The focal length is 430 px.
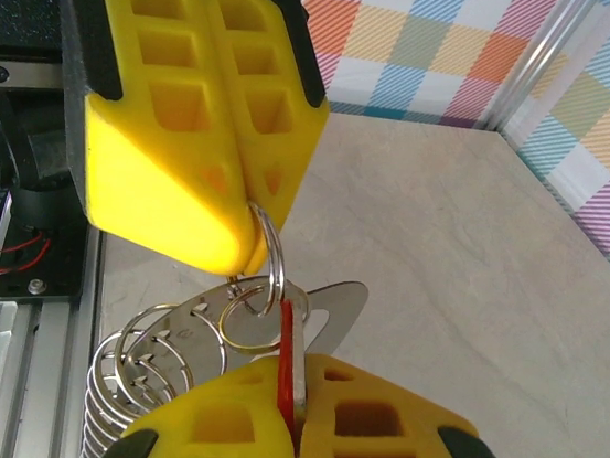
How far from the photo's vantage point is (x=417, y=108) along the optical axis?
2.789 ft

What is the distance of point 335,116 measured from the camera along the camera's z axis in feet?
2.382

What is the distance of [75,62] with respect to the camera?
7.7cm

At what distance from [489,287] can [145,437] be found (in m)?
0.552

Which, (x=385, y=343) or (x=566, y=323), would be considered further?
(x=566, y=323)

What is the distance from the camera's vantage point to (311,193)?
0.572 metres

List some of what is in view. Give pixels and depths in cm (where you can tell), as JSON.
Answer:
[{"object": "keyring", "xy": [271, 272]}, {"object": "keys", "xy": [285, 366], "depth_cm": 7.3}]

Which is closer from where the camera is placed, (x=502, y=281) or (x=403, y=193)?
(x=502, y=281)

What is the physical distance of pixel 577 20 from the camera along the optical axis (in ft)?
2.466

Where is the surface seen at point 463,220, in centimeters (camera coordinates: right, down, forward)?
(22.9, -1.3, 63.3)

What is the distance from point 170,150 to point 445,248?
1.784ft

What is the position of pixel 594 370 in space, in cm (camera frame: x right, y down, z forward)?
(33.0, 16.1, 50.8)

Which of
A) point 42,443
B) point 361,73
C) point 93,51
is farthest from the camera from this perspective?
point 361,73

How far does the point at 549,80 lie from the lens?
80.5cm

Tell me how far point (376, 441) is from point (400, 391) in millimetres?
15

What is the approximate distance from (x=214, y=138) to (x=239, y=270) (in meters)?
0.025

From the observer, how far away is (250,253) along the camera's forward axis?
0.263ft

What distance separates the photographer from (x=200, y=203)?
75 mm
